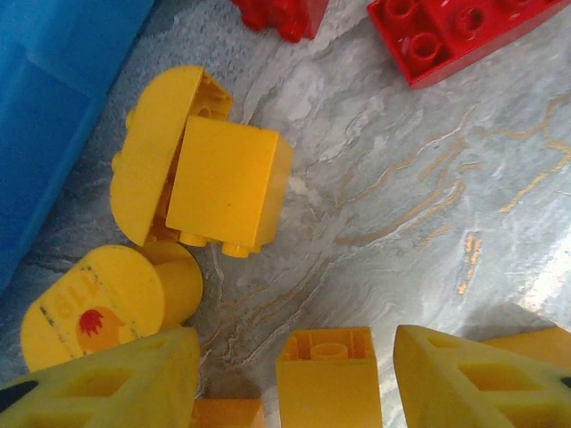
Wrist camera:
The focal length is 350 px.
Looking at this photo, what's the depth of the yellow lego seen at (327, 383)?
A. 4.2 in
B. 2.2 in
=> A. 4.2 in
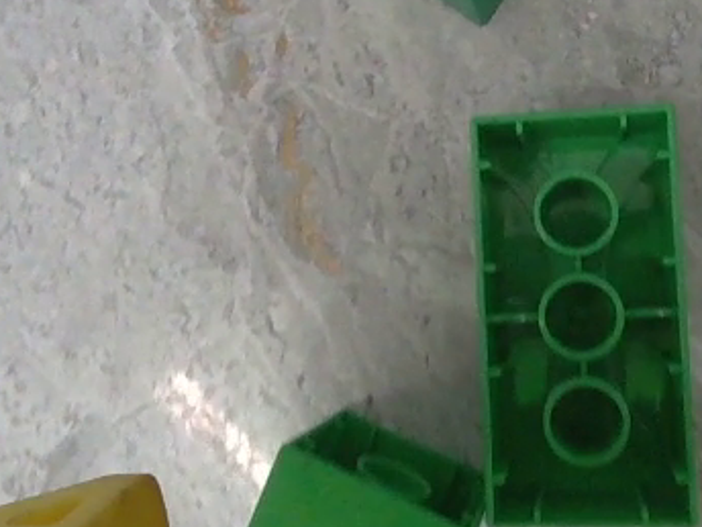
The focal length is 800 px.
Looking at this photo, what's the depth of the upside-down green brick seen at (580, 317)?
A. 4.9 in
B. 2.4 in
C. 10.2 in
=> A. 4.9 in
